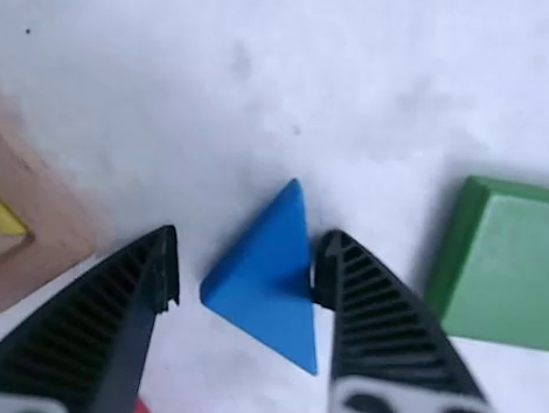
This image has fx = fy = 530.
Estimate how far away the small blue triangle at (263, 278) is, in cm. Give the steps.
True size: about 2.3 cm
Edges: (201, 283), (310, 276)
Apparent size = sqrt((310 - 201)^2 + (283 - 276)^2) = 109 px
Distance = focal length * true size / apparent size = 530 * 2.3 / 109 = 11.2 cm
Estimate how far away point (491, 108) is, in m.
0.097
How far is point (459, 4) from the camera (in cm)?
9.0
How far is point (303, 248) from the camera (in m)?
0.107
